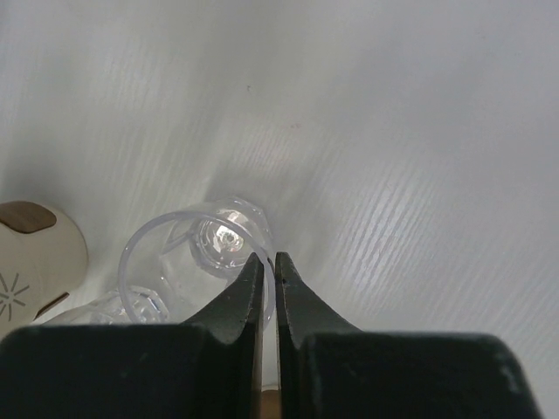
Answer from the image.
**Estimate how far the point at (459, 244) lies from the point at (319, 215) in the physical scene.**
The segment joining the point at (319, 215) and the point at (459, 244) has a length of 81 millimetres.

**So how far away from us is the point at (481, 236) in this picture?**
Relative to the camera, the point at (481, 236) sits at a depth of 189 millimetres.

**Find the depth of the point at (27, 257).**
Measured from the camera, the point at (27, 257) is 168 millimetres away.

**Can you estimate how far the point at (481, 236) is from the point at (430, 209)?**
Straight-line distance, the point at (430, 209) to the point at (481, 236): 33 millimetres.

**Give the depth of the point at (459, 244) relative to the camera.**
From the viewpoint of this photo, the point at (459, 244) is 191 millimetres away.

**How far does the camera sit from the point at (160, 125)?**
Seen from the camera, the point at (160, 125) lies at a depth of 193 millimetres.

